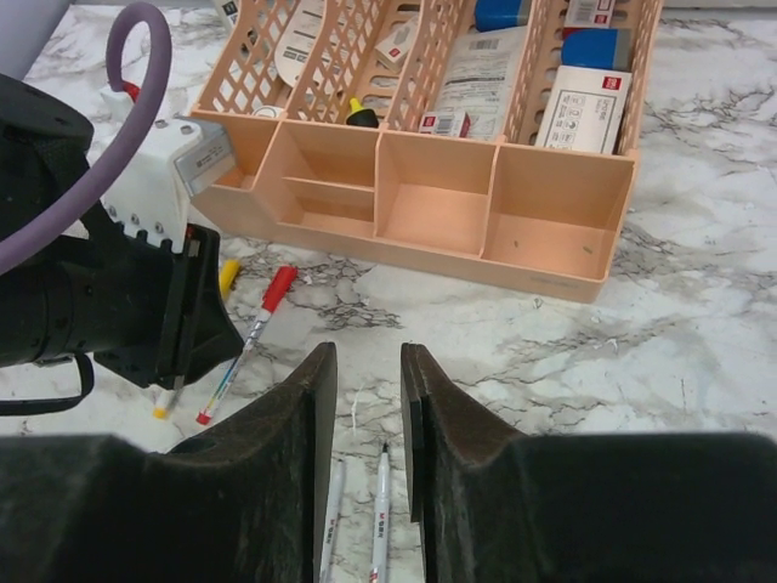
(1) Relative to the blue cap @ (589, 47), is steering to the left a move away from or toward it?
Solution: away from
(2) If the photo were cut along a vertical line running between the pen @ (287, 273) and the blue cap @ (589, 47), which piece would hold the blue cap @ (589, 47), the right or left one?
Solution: right
